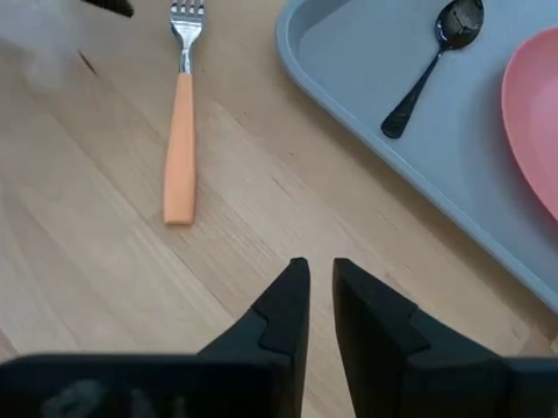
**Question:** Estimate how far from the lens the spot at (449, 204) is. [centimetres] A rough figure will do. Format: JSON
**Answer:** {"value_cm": 26}

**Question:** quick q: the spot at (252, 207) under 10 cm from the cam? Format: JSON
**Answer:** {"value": false}

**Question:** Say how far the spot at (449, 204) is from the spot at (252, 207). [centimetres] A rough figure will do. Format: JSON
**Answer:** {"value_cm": 14}

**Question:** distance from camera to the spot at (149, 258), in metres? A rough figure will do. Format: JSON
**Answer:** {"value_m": 0.23}

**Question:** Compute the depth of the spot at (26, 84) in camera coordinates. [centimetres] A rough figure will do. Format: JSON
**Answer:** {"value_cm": 26}

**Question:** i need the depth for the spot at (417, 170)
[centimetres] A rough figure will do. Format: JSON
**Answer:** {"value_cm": 28}

